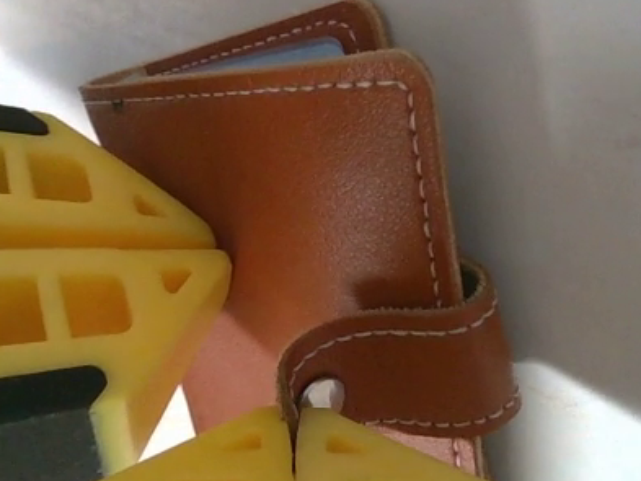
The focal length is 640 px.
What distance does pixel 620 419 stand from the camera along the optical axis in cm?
9.7

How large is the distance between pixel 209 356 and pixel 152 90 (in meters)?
0.056

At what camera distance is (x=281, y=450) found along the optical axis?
0.078 metres

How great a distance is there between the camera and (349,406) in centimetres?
9.8

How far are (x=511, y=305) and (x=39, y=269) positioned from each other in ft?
0.231

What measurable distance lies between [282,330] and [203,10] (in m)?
0.061

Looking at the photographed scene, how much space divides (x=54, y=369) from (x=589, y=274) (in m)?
0.073

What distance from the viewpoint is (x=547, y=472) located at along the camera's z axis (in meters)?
0.110

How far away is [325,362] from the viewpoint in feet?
0.308

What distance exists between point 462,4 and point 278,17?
0.110 feet

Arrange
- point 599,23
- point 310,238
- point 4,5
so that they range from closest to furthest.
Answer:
point 599,23
point 310,238
point 4,5

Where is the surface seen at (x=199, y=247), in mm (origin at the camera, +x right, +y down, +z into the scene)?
(-22, 1, 115)

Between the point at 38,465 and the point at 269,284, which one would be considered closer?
the point at 38,465

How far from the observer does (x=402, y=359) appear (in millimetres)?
93

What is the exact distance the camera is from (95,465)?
3.84 inches

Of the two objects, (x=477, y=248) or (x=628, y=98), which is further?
(x=477, y=248)

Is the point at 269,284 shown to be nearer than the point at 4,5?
Yes

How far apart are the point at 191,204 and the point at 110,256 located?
0.022 m

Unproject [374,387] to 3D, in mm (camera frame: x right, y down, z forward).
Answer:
(8, 21, 96)

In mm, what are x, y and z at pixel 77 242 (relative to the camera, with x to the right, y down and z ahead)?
(-39, 0, 102)

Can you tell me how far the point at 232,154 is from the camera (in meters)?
0.103

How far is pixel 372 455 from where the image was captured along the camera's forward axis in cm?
7.7

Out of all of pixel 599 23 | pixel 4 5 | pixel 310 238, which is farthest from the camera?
pixel 4 5
